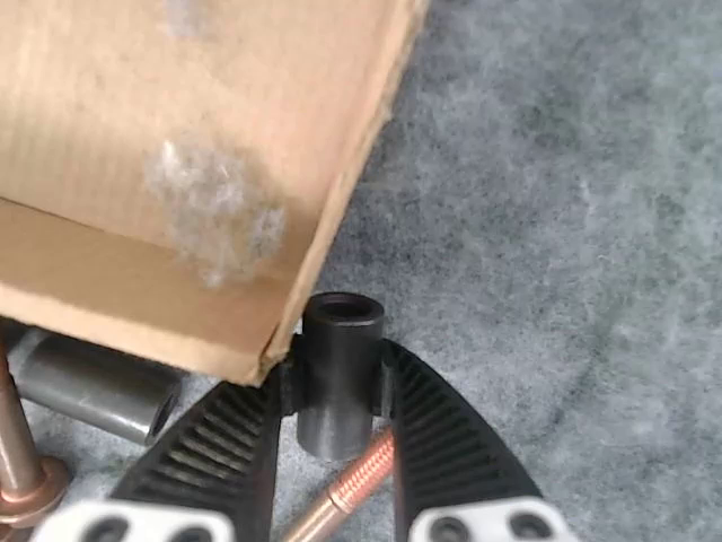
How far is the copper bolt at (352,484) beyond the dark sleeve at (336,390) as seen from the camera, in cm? About 2.2 centimetres further away.
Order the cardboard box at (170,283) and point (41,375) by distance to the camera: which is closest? Pretty sure it's the cardboard box at (170,283).
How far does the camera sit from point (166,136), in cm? I'd say 11.9 centimetres.
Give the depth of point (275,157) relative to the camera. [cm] I'd say 11.8 centimetres.
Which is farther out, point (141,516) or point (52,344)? Point (52,344), by depth.
